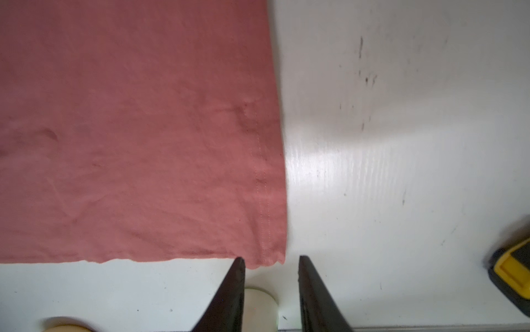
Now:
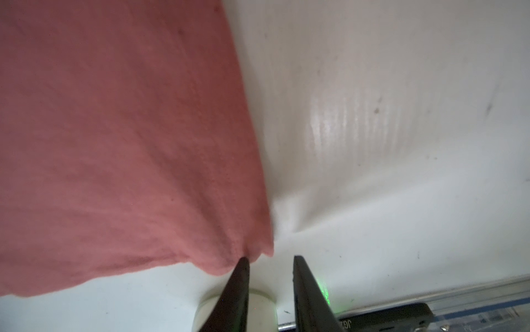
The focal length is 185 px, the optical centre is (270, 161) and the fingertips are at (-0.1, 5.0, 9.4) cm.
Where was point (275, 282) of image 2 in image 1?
[280, 286]
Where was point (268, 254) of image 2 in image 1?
[281, 261]
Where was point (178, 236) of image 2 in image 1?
[234, 240]
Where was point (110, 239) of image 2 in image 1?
[197, 235]
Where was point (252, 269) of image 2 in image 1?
[265, 272]
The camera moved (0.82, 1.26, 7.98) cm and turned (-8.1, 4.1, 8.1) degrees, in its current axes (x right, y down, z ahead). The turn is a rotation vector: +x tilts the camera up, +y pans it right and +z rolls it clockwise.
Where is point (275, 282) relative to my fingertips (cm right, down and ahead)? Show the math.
In image 1: (280, 286)
Lens distortion: small, but non-square pixels can throw off triangulation
Estimated depth ≈ 13.1 cm
Right of the camera ≈ 0.3 cm
Down from the camera ≈ 8.0 cm
From the fingertips = (right, down, depth) − fingertips = (0.3, 8.0, 13.1) − (-0.1, 5.0, 9.4) = (0.4, 3.0, 3.7) cm
If I closed now, would that point be between the fingertips? no
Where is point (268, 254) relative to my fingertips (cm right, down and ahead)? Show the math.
In image 1: (281, 261)
Lens distortion: small, but non-square pixels can throw off triangulation
Estimated depth ≈ 11.0 cm
Right of the camera ≈ -0.2 cm
Down from the camera ≈ 5.1 cm
From the fingertips = (right, down, depth) − fingertips = (-0.2, 5.1, 11.0) − (-0.1, 5.0, 9.4) = (-0.1, 0.1, 1.6) cm
If I closed now, would that point be between the fingertips? maybe
